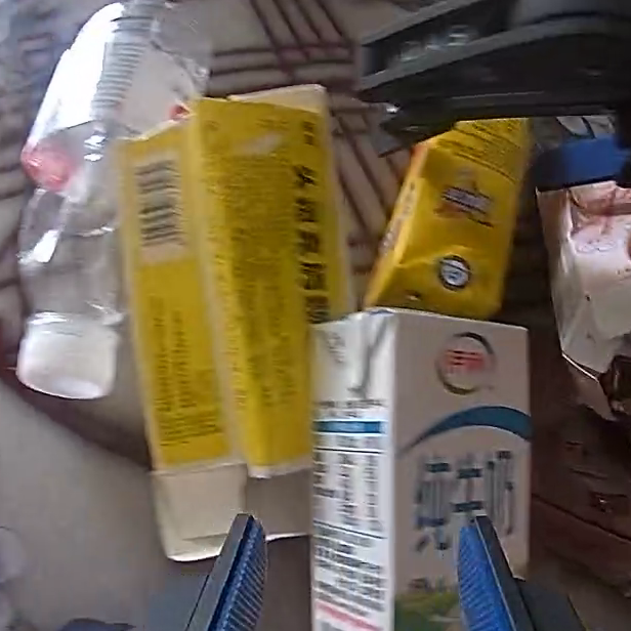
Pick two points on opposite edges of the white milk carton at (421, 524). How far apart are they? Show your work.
Real size ~ 6.0 cm
Endpoints: (312, 522), (529, 527)
Size in the image = sqrt((529 - 312)**2 + (527 - 522)**2) = 217 px
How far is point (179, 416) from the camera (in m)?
0.192
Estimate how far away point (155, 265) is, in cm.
19.2
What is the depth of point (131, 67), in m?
0.205
